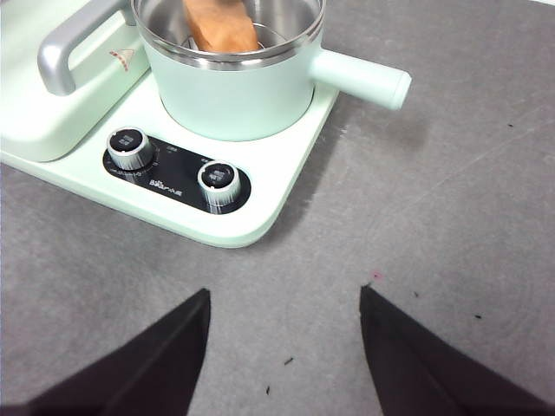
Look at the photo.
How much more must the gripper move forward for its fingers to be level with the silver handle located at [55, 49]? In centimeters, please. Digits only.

23.4

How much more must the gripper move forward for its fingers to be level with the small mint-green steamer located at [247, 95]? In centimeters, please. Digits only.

22.1

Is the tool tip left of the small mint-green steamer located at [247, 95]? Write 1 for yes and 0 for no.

0

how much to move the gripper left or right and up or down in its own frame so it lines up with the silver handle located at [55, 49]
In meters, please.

left 0.184; up 0.076

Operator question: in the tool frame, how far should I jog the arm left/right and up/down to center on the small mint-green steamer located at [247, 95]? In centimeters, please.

left 3.0; up 4.2

